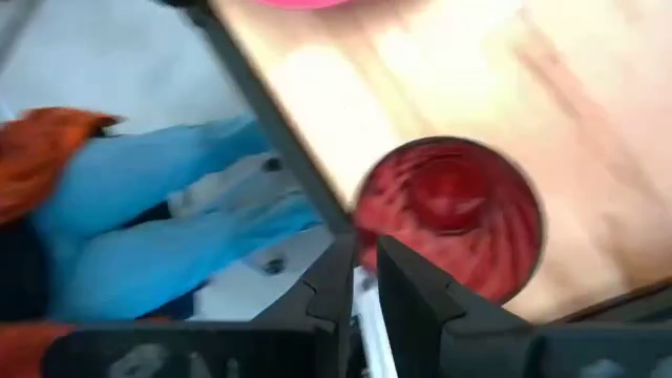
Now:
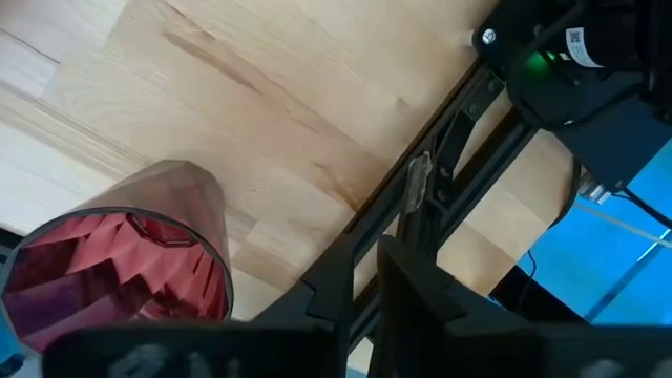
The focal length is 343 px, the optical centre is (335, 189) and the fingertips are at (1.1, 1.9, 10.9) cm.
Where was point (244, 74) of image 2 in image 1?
[574, 102]
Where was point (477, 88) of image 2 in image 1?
out of view
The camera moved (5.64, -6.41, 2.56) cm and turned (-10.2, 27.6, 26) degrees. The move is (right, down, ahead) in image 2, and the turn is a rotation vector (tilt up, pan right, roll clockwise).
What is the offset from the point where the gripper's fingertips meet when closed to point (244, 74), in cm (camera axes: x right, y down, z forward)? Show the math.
Same point in image 1: (574, 102)
Lens distortion: small
Corrected for the turn = (574, 102) rotated by (10.2, -27.6, -26) degrees = (326, -2)
Disparity in x = 326 - 244 = 82 px
Pixels from centre = 326 - 335 = -9 px
Depth = (focal length * move right - pixels from centre * move ahead) / disparity = (343 * 5.64 - (-9) * 2.56) / 82 = (1934.52 - (-23.04)) / 82 = 1957.56 / 82 = 23.9 cm
Right of the camera = (x - centre x) * depth / focal length = (244 - 335) * 23.9 / 343 = -6.3 cm
Down from the camera = (y - centre y) * depth / focal length = (74 - 189) * 23.9 / 343 = -8.0 cm
Offset = (right, down, depth) - fingertips = (-6.3, -8.0, 23.9) - (1.1, 1.9, 10.9) = (-7.4, -9.9, 13.0) cm
Between the fingers? no
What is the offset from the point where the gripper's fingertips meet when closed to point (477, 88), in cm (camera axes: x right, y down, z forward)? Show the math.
Same point in image 1: out of view, so can't triangulate
Depth by eye ≈ 24.2 cm
Right of the camera = (x - centre x) * depth / focal length = (477 - 335) * 24.2 / 343 = 10.0 cm
Down from the camera = (y - centre y) * depth / focal length = (88 - 189) * 24.2 / 343 = -7.1 cm
Offset = (right, down, depth) - fingertips = (10.0, -7.1, 24.2) - (1.1, 1.9, 10.9) = (8.9, -9.0, 13.3) cm
Between the fingers? no
